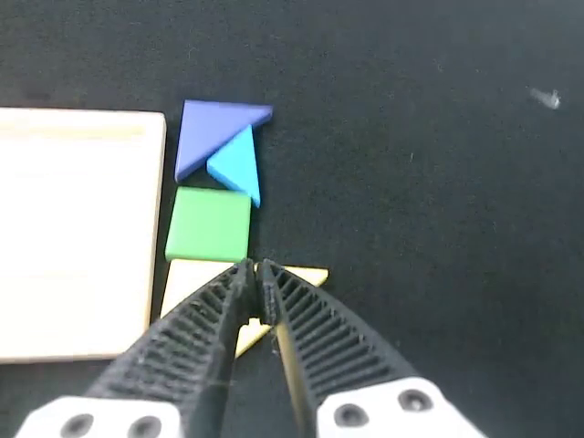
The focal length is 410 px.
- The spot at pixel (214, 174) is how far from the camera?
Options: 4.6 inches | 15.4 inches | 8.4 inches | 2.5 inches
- 8.4 inches
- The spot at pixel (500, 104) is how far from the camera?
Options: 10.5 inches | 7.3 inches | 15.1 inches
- 10.5 inches
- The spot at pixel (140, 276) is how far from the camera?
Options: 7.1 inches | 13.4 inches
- 7.1 inches
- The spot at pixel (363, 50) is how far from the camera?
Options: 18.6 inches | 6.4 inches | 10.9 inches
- 10.9 inches
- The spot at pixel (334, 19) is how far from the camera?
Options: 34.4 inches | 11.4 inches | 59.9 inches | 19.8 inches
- 11.4 inches
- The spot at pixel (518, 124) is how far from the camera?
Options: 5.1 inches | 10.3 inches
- 10.3 inches
